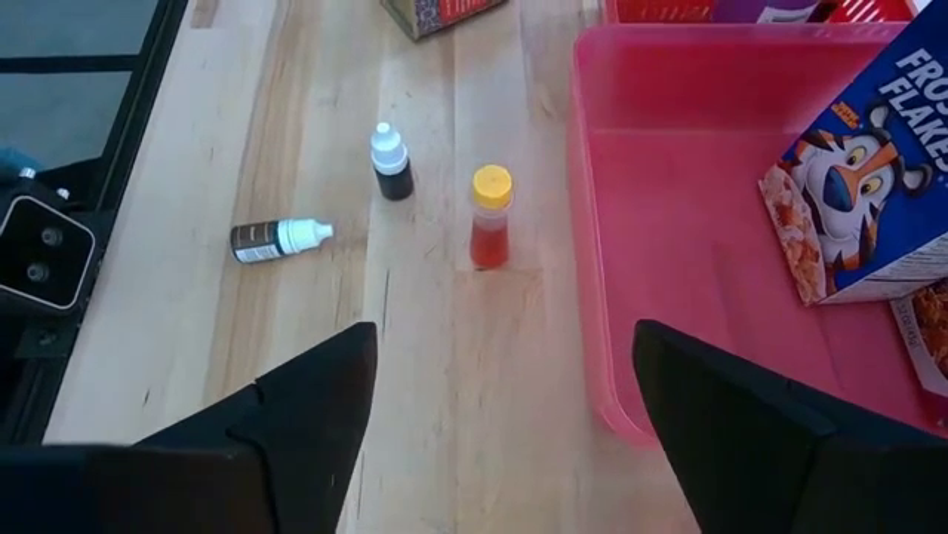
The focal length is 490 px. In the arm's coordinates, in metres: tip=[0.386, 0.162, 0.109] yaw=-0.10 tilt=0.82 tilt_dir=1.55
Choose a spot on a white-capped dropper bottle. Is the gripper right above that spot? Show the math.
White-capped dropper bottle: pixel (390, 150)
Spot straight below the gripper: (519, 421)
Offset right in the image: about -0.057 m
Offset up in the image: about 0.118 m
Image right, in the arm's axes = (cos(yaw), sin(yaw)) = (cos(-0.10), sin(-0.10)) = (0.995, -0.100)
Image up, in the arm's axes = (-sin(yaw), cos(yaw)) = (0.100, 0.995)
Move = offset right * image right + offset up * image up = -0.057 * (0.995, -0.100) + 0.118 * (0.100, 0.995) = (-0.045, 0.123) m
Target = tip + move = (0.386, 0.162) + (-0.045, 0.123) = (0.341, 0.285) m
Distance to move = sqrt((-0.045)^2 + 0.123^2) = 0.131 m
Lined up (within 0.02 m)? 0.131 >= 0.02, so no
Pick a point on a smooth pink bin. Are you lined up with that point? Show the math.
Smooth pink bin: pixel (699, 97)
Spot straight below the gripper: (519, 421)
Offset right in the image: about 0.103 m
Offset up in the image: about 0.163 m
Image right, in the arm's axes = (cos(yaw), sin(yaw)) = (cos(-0.10), sin(-0.10)) = (0.995, -0.100)
Image up, in the arm's axes = (-sin(yaw), cos(yaw)) = (0.100, 0.995)
Move = offset right * image right + offset up * image up = 0.103 * (0.995, -0.100) + 0.163 * (0.100, 0.995) = (0.119, 0.152) m
Target = tip + move = (0.386, 0.162) + (0.119, 0.152) = (0.505, 0.314) m
Distance to move = sqrt(0.119^2 + 0.152^2) = 0.193 m
Lined up (within 0.02 m)? 0.193 >= 0.02, so no
